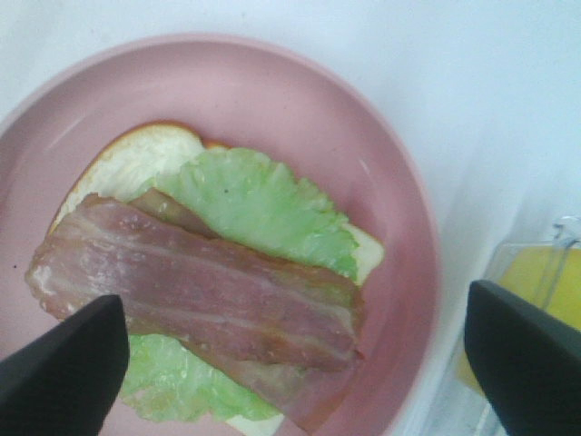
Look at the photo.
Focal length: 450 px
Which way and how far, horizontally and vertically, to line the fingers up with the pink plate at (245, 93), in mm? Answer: left by 19, up by 44
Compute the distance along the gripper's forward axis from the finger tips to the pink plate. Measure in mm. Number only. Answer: 116
